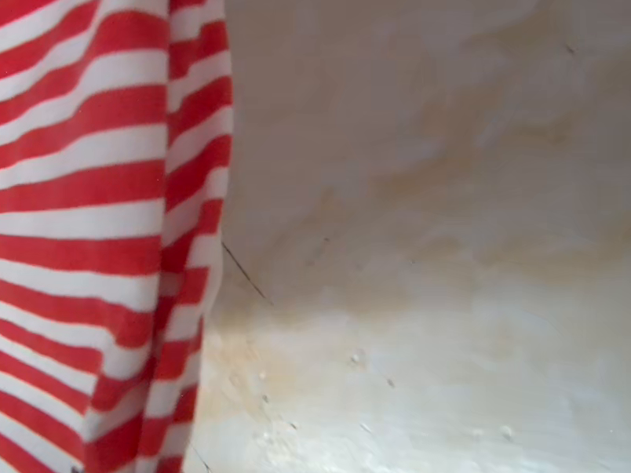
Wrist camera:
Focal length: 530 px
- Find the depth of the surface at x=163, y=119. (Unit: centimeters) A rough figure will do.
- 8 cm.
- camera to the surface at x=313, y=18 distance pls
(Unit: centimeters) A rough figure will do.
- 19 cm.
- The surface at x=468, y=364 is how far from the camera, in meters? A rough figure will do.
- 0.19 m.
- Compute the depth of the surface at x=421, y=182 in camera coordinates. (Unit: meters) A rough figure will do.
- 0.19 m.
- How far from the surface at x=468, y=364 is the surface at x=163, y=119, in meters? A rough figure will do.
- 0.14 m.
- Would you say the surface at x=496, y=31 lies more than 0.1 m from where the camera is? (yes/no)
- Yes.
